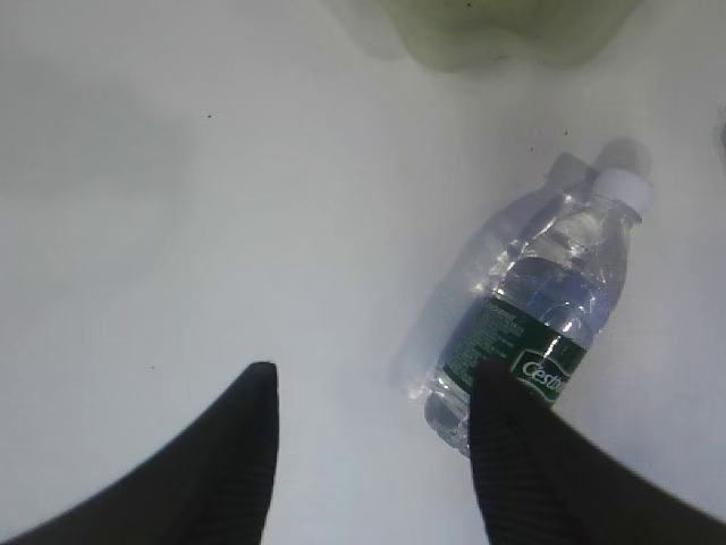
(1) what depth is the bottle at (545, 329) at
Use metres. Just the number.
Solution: 0.292
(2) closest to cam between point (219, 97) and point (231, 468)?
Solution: point (231, 468)
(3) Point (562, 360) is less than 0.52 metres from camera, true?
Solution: yes
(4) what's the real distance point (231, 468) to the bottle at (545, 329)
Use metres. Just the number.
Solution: 0.238
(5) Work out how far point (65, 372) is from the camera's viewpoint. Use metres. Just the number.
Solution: 0.361
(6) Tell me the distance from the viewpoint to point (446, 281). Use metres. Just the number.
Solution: 0.350
